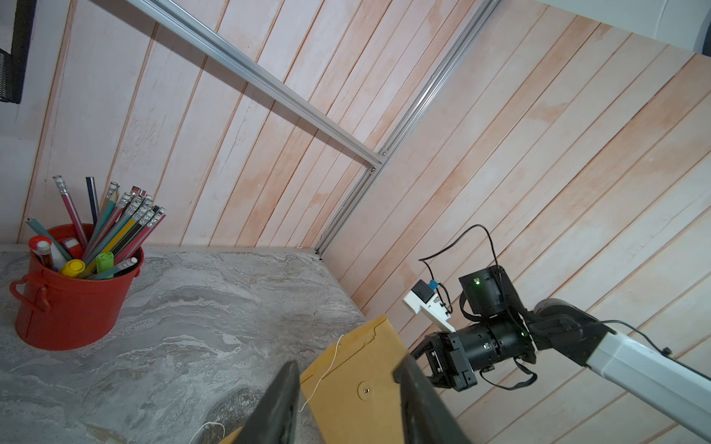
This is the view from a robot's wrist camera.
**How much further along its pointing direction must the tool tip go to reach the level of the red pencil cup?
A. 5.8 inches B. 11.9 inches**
A

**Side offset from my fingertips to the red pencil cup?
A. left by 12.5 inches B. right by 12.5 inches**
A

